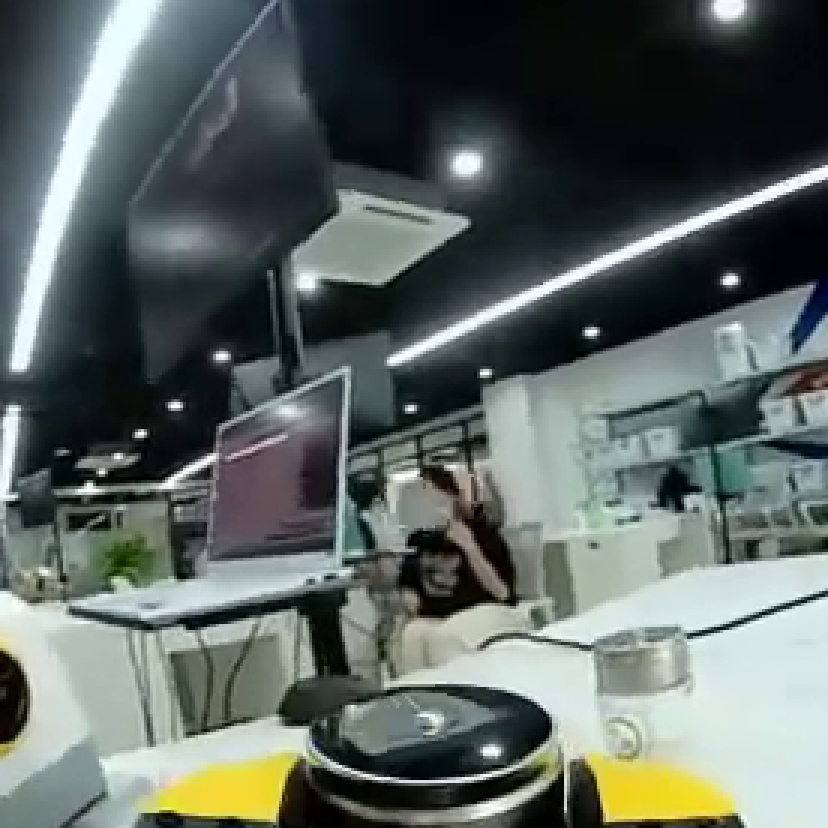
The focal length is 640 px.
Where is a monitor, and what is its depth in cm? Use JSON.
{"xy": [283, 472], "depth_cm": 80.0}
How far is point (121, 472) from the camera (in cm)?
557.6
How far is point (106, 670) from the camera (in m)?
1.683
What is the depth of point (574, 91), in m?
2.668
